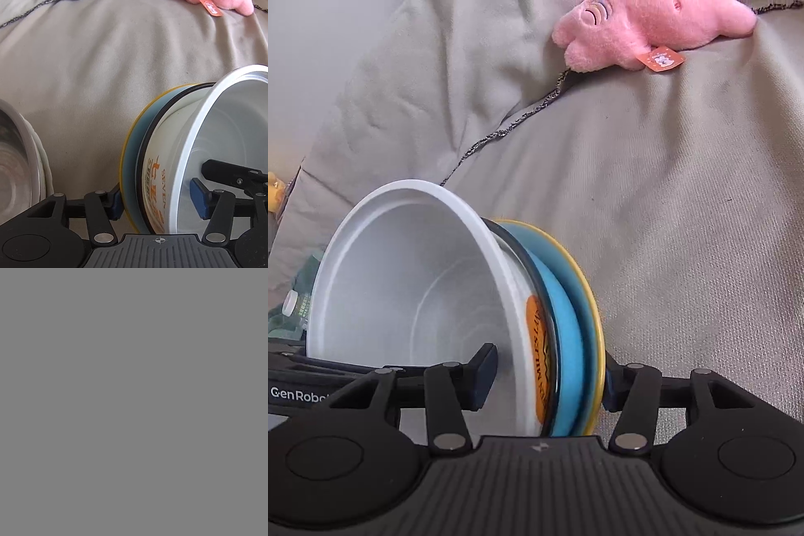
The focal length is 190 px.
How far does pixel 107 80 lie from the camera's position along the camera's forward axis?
0.23 m

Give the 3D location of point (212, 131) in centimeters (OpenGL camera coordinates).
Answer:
(6.2, 0.2, -14.3)

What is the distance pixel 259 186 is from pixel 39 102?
24.7 centimetres

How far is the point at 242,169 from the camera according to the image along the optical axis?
0.393 ft

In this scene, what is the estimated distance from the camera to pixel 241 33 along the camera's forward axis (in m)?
0.29

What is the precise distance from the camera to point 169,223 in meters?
0.08

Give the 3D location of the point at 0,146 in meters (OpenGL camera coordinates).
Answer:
(-0.154, -0.013, -0.179)

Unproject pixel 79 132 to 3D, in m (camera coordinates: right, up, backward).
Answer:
(-0.062, 0.002, -0.211)

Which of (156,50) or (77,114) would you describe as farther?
(156,50)

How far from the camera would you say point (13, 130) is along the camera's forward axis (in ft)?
0.51

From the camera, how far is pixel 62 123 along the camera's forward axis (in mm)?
213

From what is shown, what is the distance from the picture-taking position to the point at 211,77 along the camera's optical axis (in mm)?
249

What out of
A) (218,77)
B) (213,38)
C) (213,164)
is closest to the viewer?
(213,164)

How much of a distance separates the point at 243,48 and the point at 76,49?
282mm

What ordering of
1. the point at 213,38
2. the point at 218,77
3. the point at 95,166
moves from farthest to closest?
the point at 213,38
the point at 218,77
the point at 95,166

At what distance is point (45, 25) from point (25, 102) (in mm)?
150

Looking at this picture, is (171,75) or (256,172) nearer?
(256,172)

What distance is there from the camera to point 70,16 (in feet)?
0.89

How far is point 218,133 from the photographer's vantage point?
0.14 meters

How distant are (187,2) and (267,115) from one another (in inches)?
12.43

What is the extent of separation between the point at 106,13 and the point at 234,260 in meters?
0.34

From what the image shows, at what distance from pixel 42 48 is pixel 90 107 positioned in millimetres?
136
